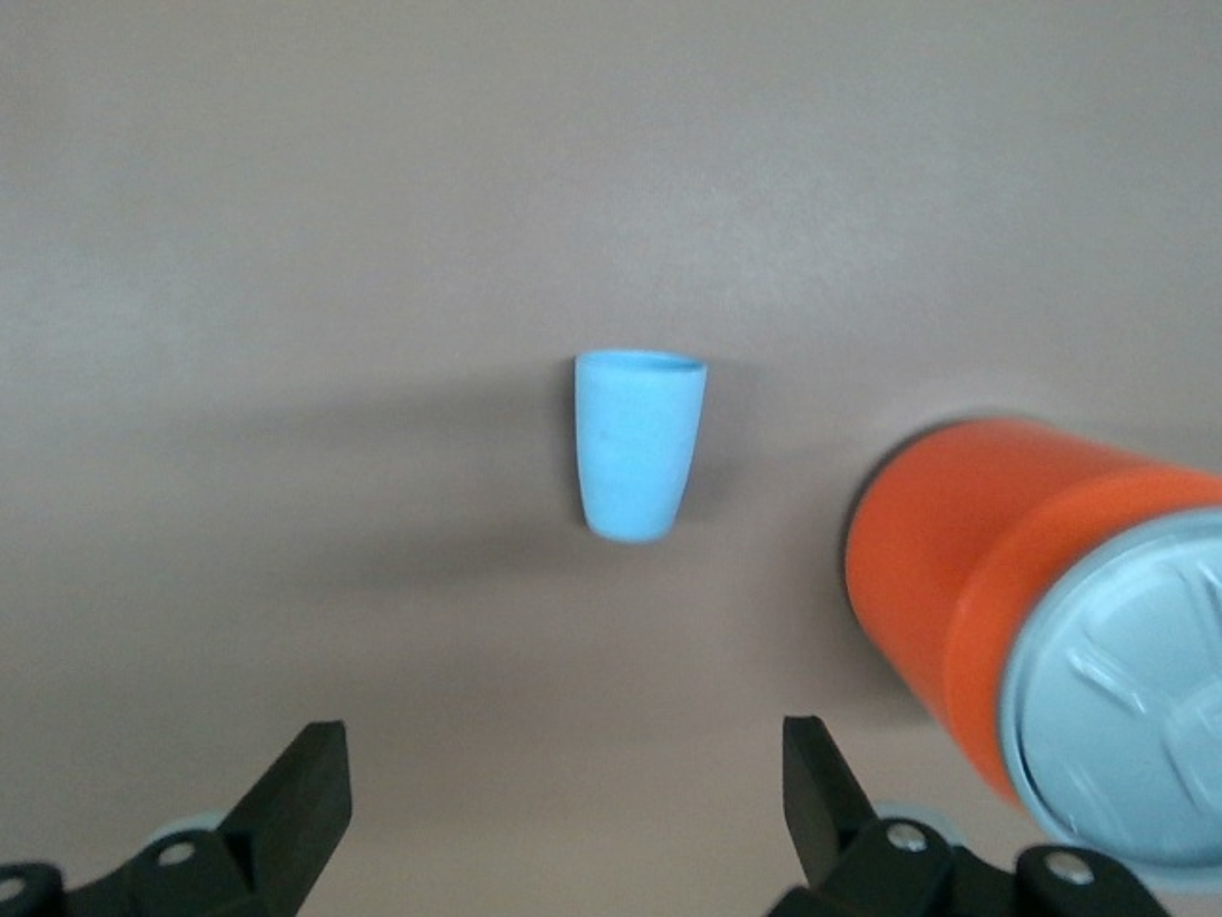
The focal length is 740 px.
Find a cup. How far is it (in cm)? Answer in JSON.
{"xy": [638, 396], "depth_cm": 40.6}
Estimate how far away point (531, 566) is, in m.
0.50
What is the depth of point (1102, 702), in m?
0.29
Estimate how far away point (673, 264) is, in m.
0.46
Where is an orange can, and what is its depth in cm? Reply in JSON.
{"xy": [1033, 568], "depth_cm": 30.3}
